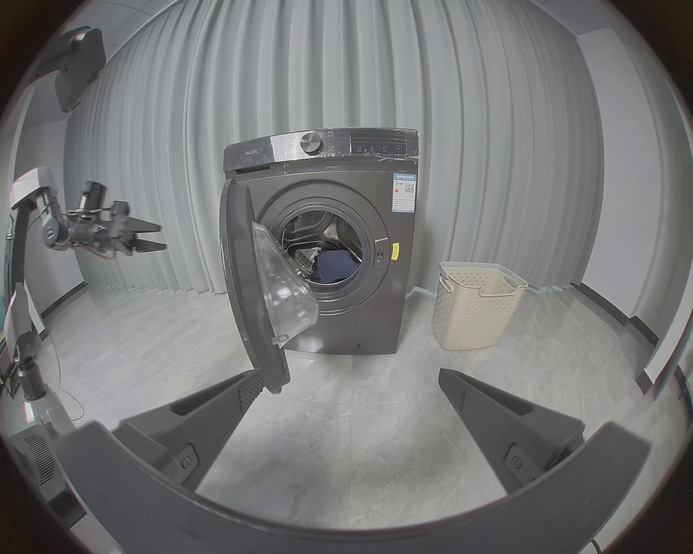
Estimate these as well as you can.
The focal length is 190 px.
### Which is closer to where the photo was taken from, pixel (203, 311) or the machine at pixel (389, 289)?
It's the machine at pixel (389, 289).

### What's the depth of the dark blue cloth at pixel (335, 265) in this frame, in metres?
It's about 0.741 metres away.

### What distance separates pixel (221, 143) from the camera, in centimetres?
That's 84.8 centimetres.

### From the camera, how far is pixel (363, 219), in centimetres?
54.7 centimetres or so.

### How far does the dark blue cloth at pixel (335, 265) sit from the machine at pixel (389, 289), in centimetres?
About 23.6 centimetres.

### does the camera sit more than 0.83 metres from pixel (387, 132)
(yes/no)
no

